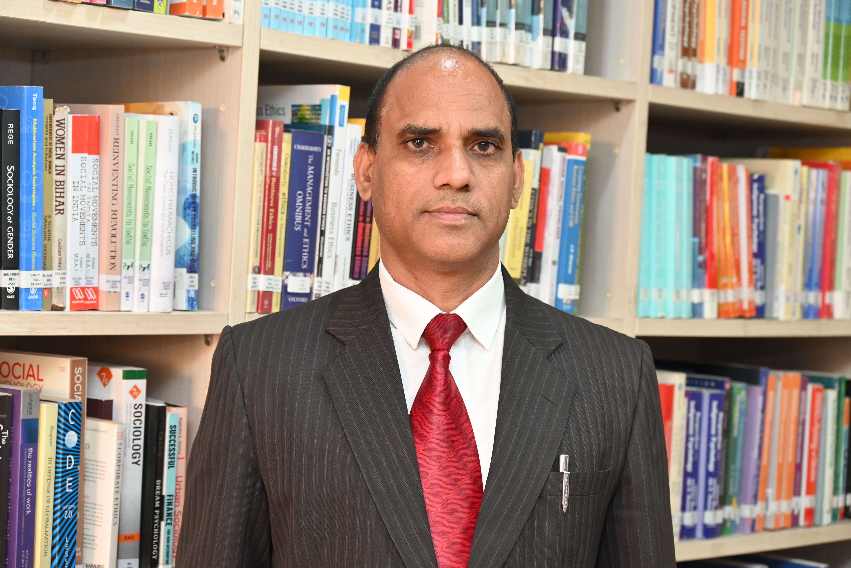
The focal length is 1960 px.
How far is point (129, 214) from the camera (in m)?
2.247
